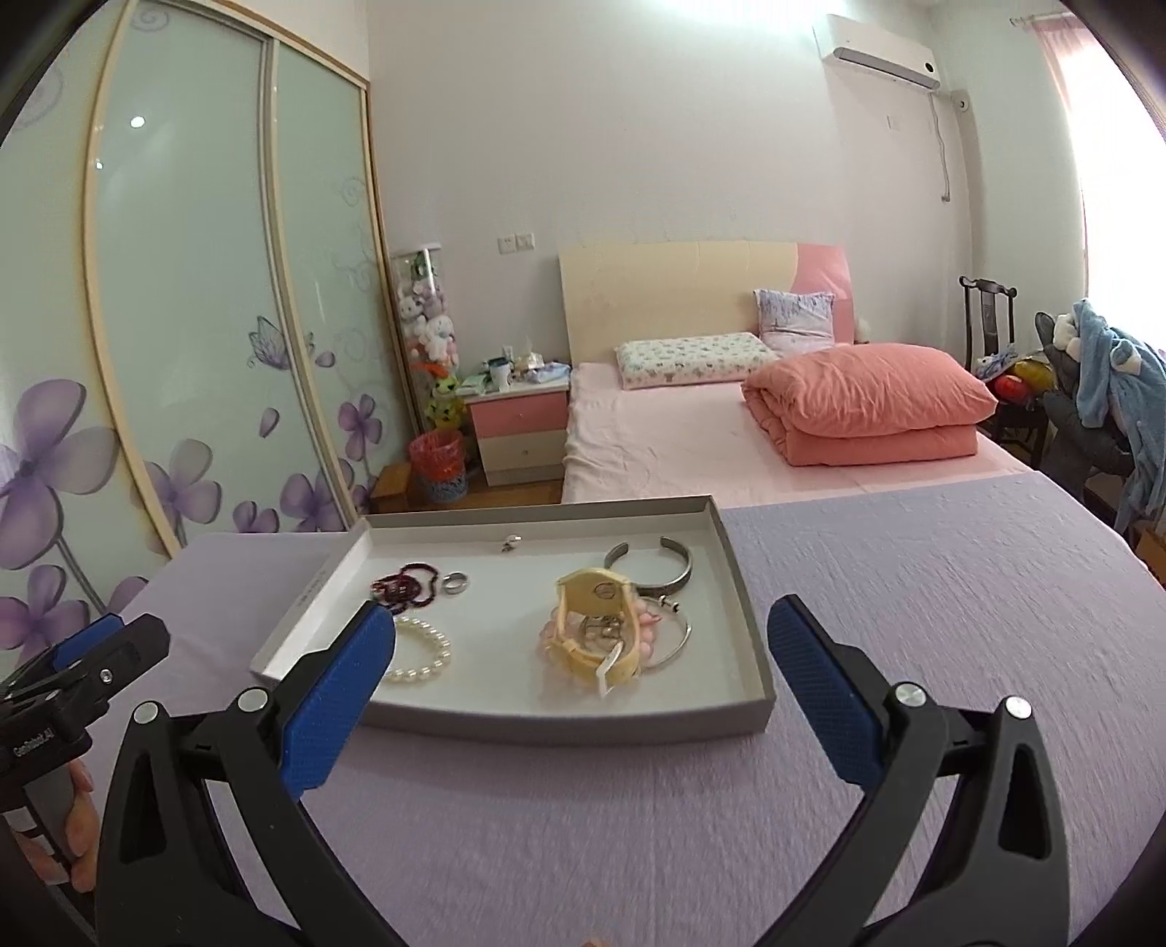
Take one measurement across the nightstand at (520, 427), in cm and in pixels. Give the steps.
Actual size ≈ 46.7 cm
Opposite edges: (516, 382), (526, 482)
Apparent size = √((526 − 516)² + (482 − 382)²) = 100 px
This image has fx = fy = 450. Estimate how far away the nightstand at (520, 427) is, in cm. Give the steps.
Depth = focal length × actual size ÷ apparent size = 450 × 46.7 ÷ 100 = 210.2 cm
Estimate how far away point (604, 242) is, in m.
1.942
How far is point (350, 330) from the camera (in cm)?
167.3
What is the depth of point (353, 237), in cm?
165.5
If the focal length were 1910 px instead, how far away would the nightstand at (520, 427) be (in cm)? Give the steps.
Depth = focal length × actual size ÷ apparent size = 1910 × 46.7 ÷ 100 = 892.0 cm
